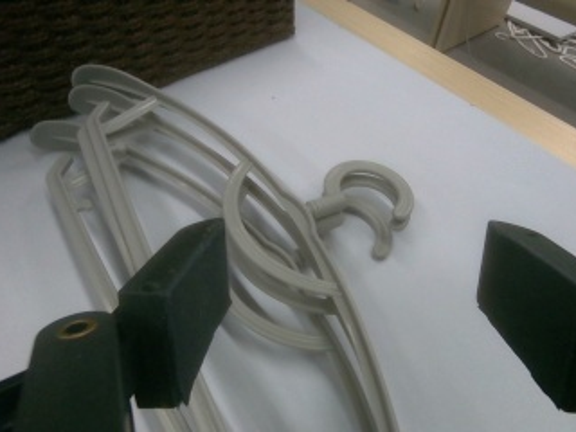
Operator: Where in the image can you see a round hook? Not visible? Then just say 'N/A'.
Robot: (366, 204)
Operator: Farther one, point (512, 216) or point (458, 377)? Tell me briefly.
Robot: point (512, 216)
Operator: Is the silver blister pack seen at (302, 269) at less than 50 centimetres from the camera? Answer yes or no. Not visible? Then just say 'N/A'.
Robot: N/A
